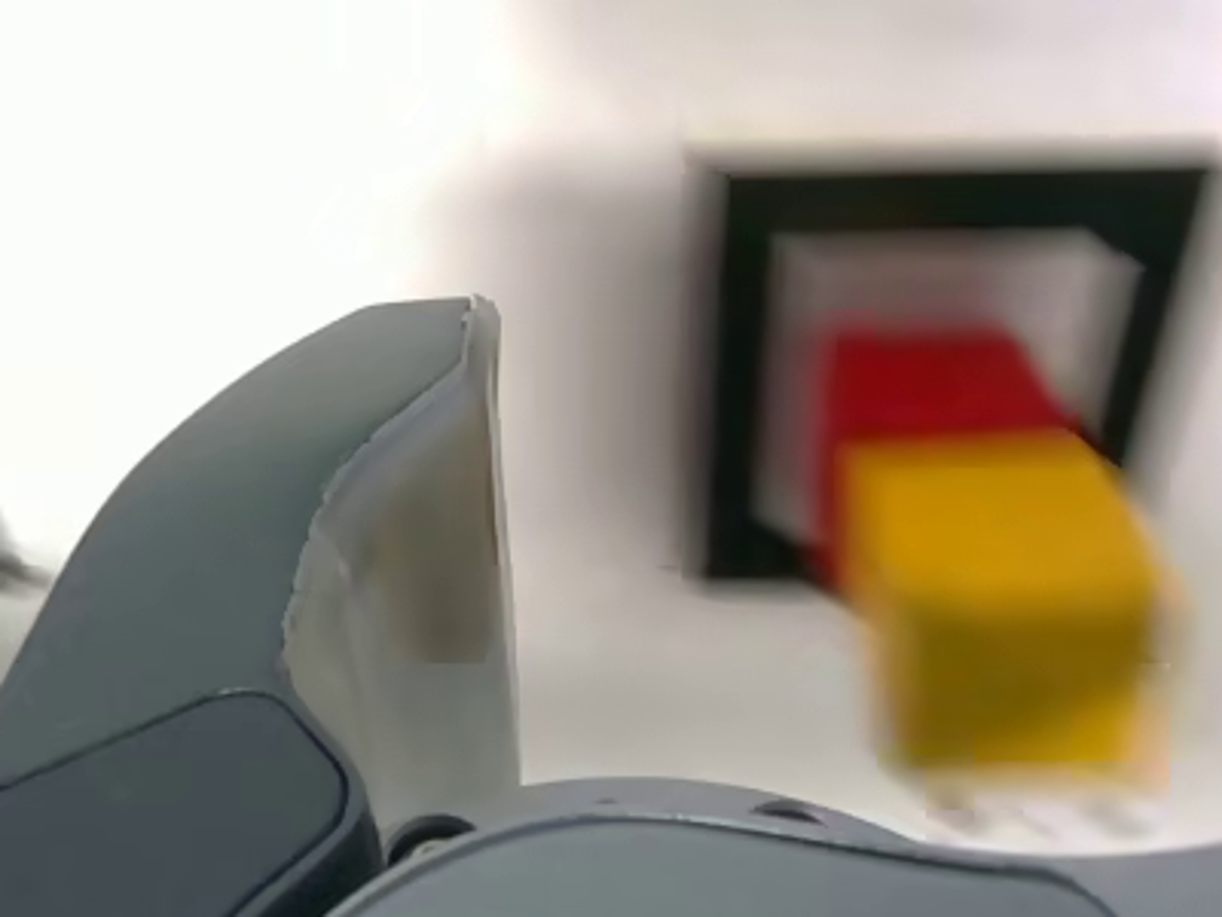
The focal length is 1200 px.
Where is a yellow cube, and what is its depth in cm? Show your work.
Pixel: (1006, 573)
Opposite edges: (1000, 438), (1015, 768)
Size in pixels = √((1015 − 1000)² + (768 − 438)²) = 330 px
Actual size ≈ 5.9 cm
Distance = focal length × actual size ÷ size in pixels = 1200 × 5.9 ÷ 330 = 21.5 cm
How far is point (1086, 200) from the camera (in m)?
0.223
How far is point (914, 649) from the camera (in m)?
0.199
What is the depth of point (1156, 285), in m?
0.230
